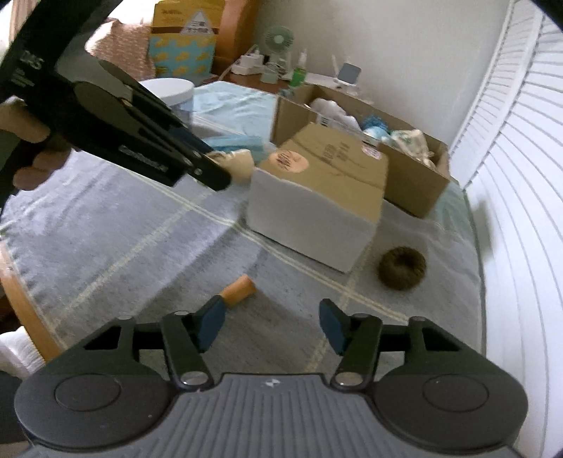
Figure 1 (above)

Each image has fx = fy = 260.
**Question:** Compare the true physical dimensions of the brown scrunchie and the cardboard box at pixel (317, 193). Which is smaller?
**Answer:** the brown scrunchie

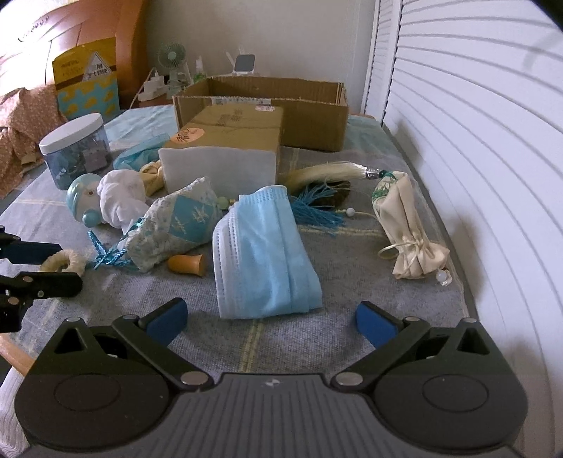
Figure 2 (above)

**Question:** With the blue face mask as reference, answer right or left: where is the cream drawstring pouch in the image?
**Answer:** right

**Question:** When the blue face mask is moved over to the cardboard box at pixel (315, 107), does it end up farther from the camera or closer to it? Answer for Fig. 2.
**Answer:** farther

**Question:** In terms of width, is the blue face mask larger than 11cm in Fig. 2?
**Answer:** nope

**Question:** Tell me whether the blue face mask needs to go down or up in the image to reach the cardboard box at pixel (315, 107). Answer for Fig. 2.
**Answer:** up

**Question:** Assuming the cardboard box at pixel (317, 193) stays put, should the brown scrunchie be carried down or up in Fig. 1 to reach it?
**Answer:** up

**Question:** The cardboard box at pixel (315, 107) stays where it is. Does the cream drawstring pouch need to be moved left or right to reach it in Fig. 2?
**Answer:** left

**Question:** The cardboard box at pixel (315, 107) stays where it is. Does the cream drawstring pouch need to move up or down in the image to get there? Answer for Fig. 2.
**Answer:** up

